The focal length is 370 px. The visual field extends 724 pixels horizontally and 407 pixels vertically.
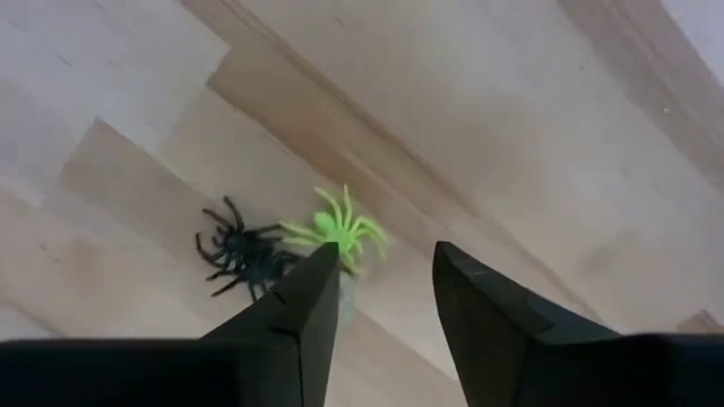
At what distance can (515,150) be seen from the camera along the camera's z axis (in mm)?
112

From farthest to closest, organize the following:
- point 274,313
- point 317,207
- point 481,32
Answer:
point 317,207, point 481,32, point 274,313

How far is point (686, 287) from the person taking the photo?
0.128 m

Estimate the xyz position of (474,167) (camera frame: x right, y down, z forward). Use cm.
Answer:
(3.6, -1.0, 11.4)

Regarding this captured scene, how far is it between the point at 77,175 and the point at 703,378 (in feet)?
0.499

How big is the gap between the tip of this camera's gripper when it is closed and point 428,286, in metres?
0.028

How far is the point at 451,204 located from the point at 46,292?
0.494 ft

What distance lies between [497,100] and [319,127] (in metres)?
0.053

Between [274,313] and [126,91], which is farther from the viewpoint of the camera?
[126,91]

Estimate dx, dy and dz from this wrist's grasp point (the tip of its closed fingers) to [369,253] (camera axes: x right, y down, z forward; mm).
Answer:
(-7, -1, 17)

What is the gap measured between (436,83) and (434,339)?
0.306 ft

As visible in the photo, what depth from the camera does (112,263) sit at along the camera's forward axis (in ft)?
0.428

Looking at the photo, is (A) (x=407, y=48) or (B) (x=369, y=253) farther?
(B) (x=369, y=253)

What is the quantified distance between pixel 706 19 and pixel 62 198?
0.198 meters

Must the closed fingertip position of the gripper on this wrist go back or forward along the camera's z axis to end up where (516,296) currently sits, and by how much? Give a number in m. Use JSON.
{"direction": "back", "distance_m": 0.036}

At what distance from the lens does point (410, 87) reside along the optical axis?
0.106 metres

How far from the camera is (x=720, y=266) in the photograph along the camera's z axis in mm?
125

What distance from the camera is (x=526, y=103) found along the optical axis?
10.7 cm

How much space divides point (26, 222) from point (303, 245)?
0.095m

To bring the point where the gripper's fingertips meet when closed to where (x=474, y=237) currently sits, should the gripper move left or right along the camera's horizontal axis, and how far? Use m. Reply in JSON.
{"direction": "right", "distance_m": 0.028}

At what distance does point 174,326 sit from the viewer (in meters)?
0.140

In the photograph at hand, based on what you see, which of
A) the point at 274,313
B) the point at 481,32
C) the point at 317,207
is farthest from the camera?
the point at 317,207

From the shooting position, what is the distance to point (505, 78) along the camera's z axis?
10.5 cm

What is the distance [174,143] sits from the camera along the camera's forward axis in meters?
0.114

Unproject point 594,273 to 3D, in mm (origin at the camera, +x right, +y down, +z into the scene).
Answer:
(82, 25, 127)

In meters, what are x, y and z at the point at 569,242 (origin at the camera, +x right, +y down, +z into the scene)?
(0.071, 0.014, 0.123)

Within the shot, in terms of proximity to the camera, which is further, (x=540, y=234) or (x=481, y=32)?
(x=540, y=234)
